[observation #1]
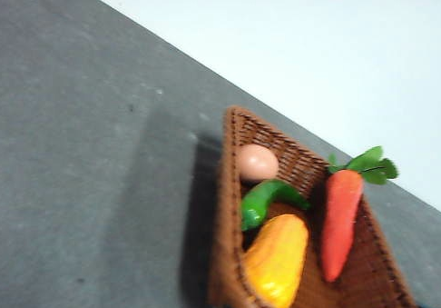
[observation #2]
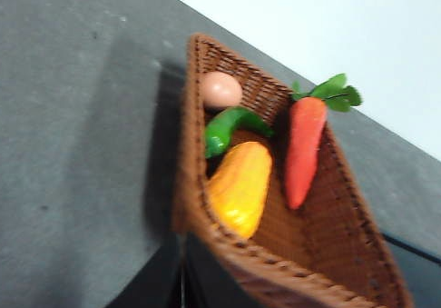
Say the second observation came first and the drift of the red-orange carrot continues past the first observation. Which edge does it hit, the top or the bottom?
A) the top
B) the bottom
B
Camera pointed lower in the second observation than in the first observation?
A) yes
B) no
A
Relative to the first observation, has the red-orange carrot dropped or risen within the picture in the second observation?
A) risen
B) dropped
A
